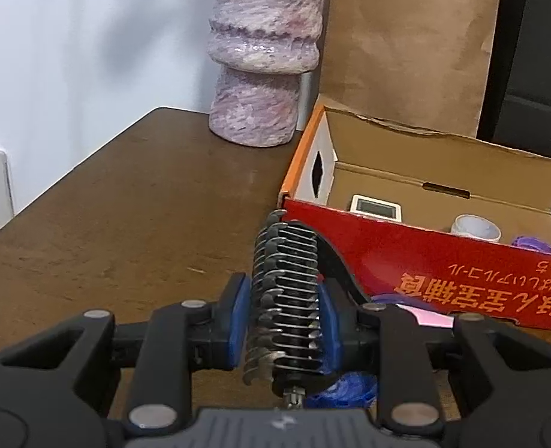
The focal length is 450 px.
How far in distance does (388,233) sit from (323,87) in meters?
0.32

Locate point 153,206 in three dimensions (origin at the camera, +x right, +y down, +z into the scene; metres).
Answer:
(-0.110, -0.014, 0.394)

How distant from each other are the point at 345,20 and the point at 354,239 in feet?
1.09

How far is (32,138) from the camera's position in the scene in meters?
0.73

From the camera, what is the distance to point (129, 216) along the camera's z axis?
1.226 ft

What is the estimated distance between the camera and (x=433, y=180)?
0.50 meters

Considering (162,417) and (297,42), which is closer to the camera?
(162,417)

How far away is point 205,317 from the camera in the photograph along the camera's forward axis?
106 millimetres

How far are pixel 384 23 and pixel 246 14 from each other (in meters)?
0.17

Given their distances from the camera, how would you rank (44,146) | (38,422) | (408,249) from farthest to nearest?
(44,146)
(408,249)
(38,422)

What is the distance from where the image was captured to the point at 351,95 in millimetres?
535

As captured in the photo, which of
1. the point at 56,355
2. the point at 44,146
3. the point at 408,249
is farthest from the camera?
the point at 44,146

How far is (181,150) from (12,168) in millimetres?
500

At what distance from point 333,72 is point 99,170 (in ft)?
1.00

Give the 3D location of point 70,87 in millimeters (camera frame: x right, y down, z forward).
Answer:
(-345, -219, 667)

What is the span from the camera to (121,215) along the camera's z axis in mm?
372

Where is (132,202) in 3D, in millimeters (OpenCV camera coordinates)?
(-131, -18, 394)

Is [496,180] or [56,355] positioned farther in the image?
[496,180]

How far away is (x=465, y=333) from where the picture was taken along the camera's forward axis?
0.291 ft

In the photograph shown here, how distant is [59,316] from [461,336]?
254 mm

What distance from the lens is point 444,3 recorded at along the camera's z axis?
0.45 m

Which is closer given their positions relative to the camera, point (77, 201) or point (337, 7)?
point (77, 201)

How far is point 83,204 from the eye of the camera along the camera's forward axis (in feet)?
1.24
